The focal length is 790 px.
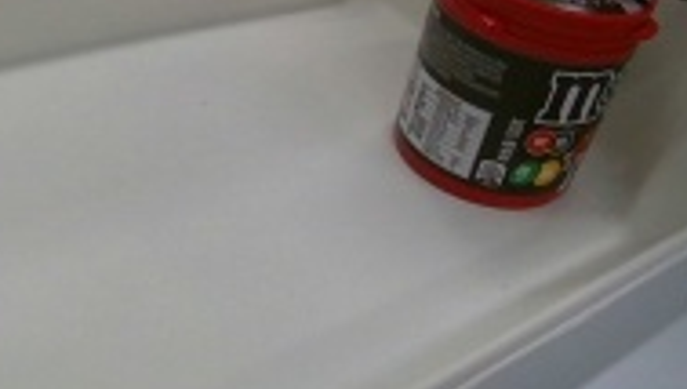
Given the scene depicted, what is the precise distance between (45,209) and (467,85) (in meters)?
0.134

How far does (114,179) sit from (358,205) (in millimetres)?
79

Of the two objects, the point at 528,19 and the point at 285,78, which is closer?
the point at 528,19

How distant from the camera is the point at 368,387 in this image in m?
0.206

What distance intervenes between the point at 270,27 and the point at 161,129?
89 mm

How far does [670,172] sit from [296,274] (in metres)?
0.125

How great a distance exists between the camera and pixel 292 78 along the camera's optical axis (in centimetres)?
30.9

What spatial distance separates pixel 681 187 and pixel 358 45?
140mm

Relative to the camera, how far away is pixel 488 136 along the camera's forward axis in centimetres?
25.3

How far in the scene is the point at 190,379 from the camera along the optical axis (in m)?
0.195

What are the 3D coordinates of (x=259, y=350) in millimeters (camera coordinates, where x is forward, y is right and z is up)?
(207, -22, -40)

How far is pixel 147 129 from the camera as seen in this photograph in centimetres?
26.8

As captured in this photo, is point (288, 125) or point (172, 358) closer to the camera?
point (172, 358)

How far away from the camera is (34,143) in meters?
0.248

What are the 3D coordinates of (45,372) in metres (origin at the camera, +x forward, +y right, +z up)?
(0.187, -0.072, -0.043)

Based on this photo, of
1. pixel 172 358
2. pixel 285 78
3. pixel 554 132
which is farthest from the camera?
pixel 285 78

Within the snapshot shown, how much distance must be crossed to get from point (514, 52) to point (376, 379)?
4.00 inches

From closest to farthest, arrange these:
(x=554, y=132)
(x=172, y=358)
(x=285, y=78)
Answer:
(x=172, y=358), (x=554, y=132), (x=285, y=78)

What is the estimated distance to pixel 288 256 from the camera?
0.235m

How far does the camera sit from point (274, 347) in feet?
0.685

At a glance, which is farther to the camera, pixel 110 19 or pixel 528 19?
pixel 110 19

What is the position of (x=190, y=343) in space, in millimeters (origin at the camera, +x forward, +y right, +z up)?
(203, -40, -38)

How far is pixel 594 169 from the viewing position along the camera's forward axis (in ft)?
0.968
